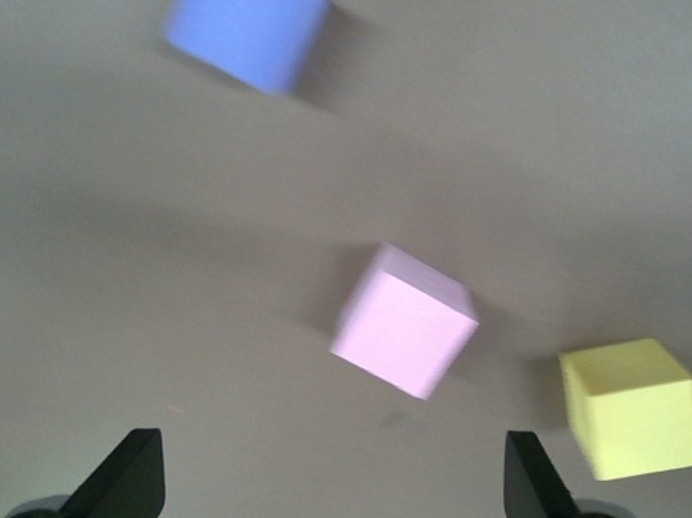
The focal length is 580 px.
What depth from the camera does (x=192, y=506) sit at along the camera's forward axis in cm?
46.7

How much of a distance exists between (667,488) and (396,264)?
0.912 feet

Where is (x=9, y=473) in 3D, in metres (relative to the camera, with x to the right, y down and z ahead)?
(-0.267, 0.171, 0.474)

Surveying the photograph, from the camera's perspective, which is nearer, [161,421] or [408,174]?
[408,174]

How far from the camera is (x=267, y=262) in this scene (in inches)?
15.79

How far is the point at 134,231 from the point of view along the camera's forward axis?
15.87 inches

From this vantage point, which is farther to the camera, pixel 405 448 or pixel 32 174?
pixel 405 448

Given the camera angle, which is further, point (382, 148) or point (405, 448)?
point (405, 448)

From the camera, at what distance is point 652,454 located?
347 millimetres

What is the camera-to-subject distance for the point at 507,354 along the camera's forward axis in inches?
15.93

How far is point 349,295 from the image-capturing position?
1.321 feet

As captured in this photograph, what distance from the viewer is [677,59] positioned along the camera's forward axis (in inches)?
13.27

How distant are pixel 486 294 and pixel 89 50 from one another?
303 millimetres

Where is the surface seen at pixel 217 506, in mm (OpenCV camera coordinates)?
(-100, 195, 465)

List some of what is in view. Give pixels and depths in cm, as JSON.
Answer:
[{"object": "yellow block", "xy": [632, 407], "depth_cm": 33.8}]

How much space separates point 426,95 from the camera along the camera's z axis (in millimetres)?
358

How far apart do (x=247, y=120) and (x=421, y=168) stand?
116 millimetres
